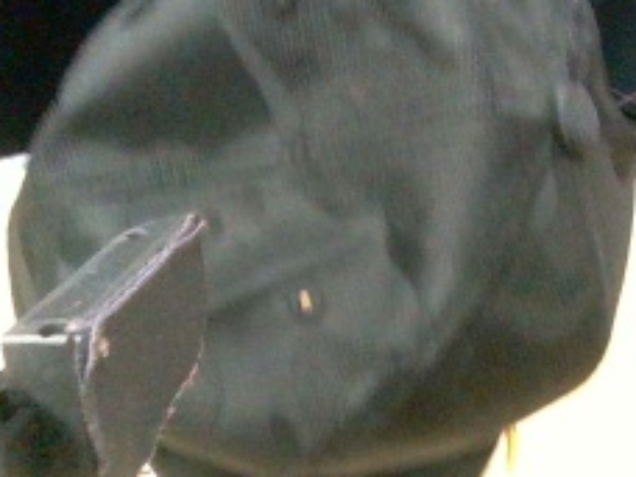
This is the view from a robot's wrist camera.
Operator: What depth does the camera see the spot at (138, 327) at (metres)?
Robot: 0.08 m
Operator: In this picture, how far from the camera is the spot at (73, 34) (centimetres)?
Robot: 120 cm
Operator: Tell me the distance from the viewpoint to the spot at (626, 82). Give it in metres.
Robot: 1.50 m
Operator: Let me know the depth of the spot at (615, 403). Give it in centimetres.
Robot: 33 cm
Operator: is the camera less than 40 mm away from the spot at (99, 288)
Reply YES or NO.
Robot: NO
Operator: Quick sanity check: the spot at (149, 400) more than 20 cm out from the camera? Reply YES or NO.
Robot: NO
